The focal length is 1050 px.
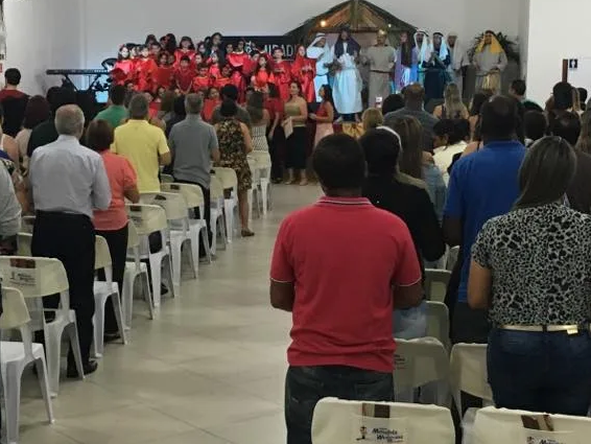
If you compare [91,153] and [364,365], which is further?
[91,153]

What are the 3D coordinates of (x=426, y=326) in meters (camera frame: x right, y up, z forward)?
(0.51, -0.41, 4.11)

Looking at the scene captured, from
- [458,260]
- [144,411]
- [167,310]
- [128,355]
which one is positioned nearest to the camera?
[458,260]

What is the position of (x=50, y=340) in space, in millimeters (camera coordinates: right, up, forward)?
(-1236, -596, 5259)

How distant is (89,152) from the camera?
5.46 meters

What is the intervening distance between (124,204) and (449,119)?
2355 millimetres

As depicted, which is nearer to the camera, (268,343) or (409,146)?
(409,146)

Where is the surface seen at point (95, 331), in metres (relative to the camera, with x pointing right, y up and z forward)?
(-1.15, -0.63, 6.00)

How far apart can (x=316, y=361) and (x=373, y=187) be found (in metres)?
0.94

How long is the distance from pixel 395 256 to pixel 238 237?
22.6 ft

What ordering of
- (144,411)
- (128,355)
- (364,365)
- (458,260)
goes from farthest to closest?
1. (128,355)
2. (144,411)
3. (458,260)
4. (364,365)

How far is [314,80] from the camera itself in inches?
621

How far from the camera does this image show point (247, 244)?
381 inches

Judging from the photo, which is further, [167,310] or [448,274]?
[167,310]

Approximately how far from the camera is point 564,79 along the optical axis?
14471 mm

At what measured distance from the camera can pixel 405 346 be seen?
3.70m

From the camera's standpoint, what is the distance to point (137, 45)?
15.9 metres

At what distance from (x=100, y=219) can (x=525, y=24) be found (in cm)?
1061

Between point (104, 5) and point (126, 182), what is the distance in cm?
1179

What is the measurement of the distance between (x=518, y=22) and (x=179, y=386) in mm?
12176

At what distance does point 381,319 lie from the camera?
322cm

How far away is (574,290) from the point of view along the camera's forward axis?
308 centimetres

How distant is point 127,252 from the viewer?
675 cm
